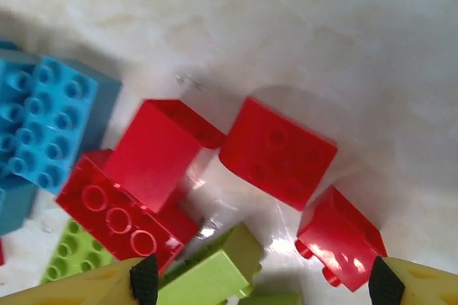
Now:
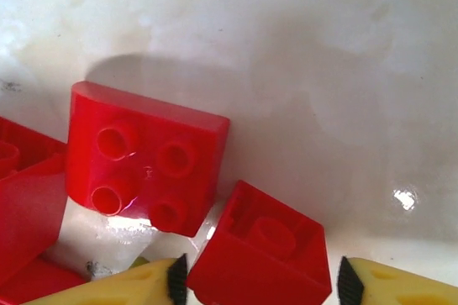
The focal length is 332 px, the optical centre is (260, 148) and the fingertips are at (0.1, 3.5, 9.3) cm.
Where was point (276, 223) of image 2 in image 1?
[355, 216]
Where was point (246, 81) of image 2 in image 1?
[355, 121]
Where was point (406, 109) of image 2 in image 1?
[456, 164]
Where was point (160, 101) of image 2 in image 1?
[295, 119]
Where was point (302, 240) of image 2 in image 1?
[369, 232]
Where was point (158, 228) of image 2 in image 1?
[282, 198]
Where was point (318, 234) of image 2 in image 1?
[377, 233]
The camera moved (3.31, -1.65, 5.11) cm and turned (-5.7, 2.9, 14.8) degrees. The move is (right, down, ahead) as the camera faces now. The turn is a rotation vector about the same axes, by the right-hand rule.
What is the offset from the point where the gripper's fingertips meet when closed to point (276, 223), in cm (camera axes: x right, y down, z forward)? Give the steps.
In image 1: (355, 216)
Lens distortion: small
Without the rotation = (355, 216) rotated by (5.7, -2.9, -14.8) degrees = (346, 158)
Disparity in x = 346 - 276 = 70 px
Pixels from centre = 346 - 260 = 86 px
Depth = (focal length * move right - pixels from centre * move ahead) / disparity = (332 * 3.31 - 86 * 5.11) / 70 = (1098.92 - 439.46) / 70 = 659.46 / 70 = 9.4 cm
Right of the camera = (x - centre x) * depth / focal length = (276 - 260) * 9.4 / 332 = 0.5 cm
Down from the camera = (y - centre y) * depth / focal length = (223 - 148) * 9.4 / 332 = 2.1 cm
From the fingertips = (right, down, depth) - fingertips = (0.5, 2.1, 9.4) - (0.1, 3.5, 9.3) = (0.4, -1.4, 0.1) cm
Between the fingers? maybe
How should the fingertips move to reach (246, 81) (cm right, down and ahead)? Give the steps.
In image 1: (355, 121)
Lens distortion: small
Without the rotation = (355, 121) rotated by (5.7, -2.9, -14.8) degrees = (324, 67)
Disparity in x = 324 - 246 = 78 px
Pixels from centre = 324 - 260 = 64 px
Depth = (focal length * move right - pixels from centre * move ahead) / disparity = (332 * 3.31 - 64 * 5.11) / 78 = (1098.92 - 327.04) / 78 = 771.88 / 78 = 9.9 cm
Right of the camera = (x - centre x) * depth / focal length = (246 - 260) * 9.9 / 332 = -0.4 cm
Down from the camera = (y - centre y) * depth / focal length = (81 - 148) * 9.9 / 332 = -2.0 cm
From the fingertips = (right, down, depth) - fingertips = (-0.4, -2.0, 9.9) - (0.1, 3.5, 9.3) = (-0.5, -5.5, 0.6) cm
Between the fingers? no
